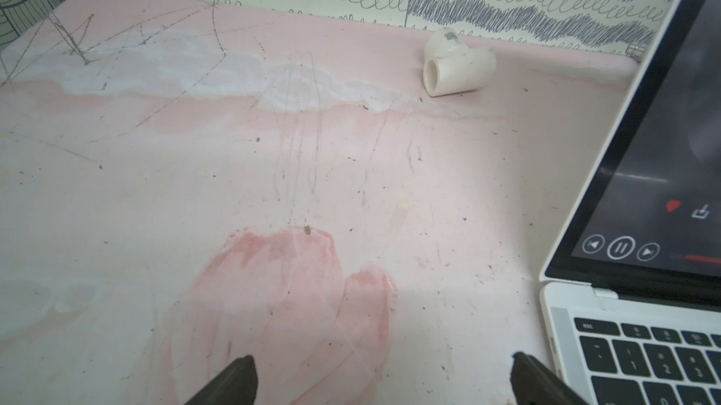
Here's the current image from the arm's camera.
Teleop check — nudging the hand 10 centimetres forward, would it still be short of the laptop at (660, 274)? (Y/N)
N.

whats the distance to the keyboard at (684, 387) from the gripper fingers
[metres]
0.165 metres.

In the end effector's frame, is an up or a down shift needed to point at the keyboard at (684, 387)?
Down.

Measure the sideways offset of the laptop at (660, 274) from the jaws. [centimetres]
Right: 16.7 centimetres.

